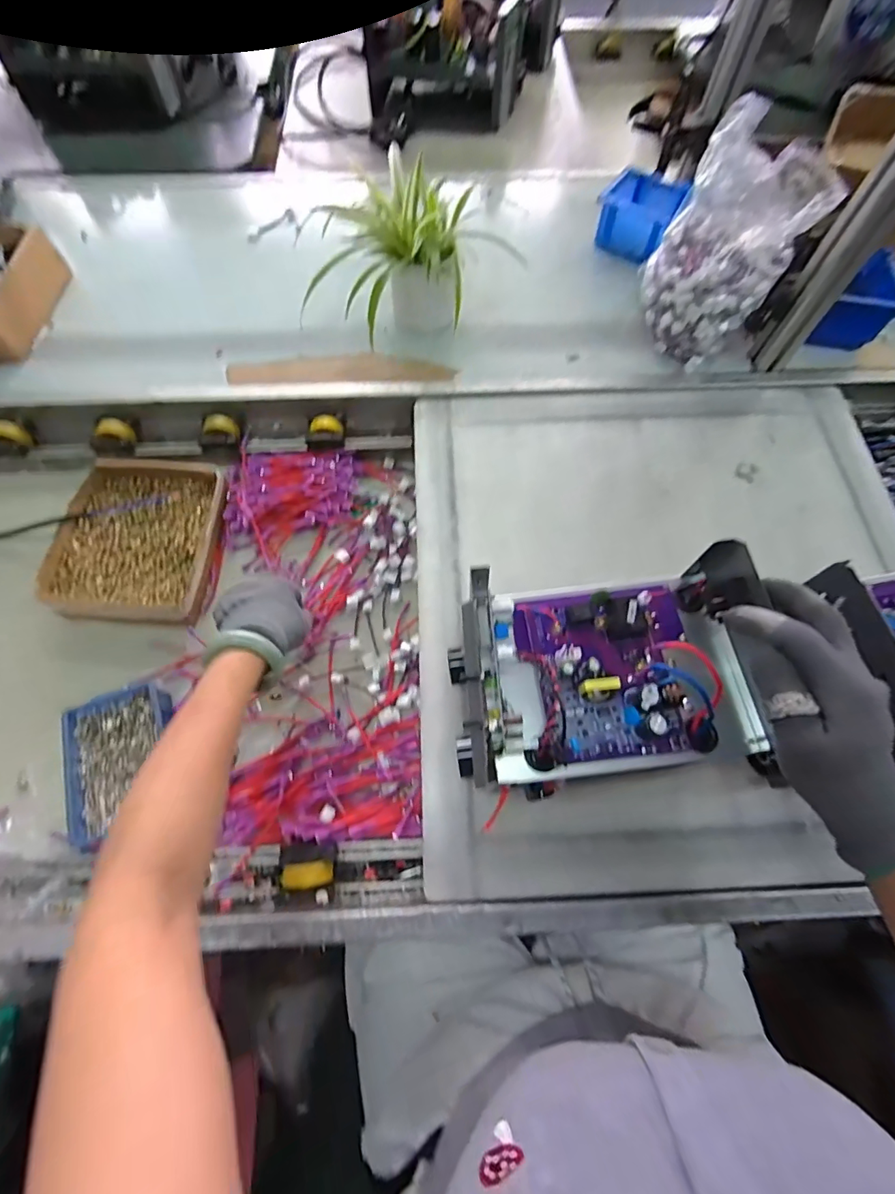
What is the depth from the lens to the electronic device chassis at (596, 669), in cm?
36.1
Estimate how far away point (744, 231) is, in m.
0.557
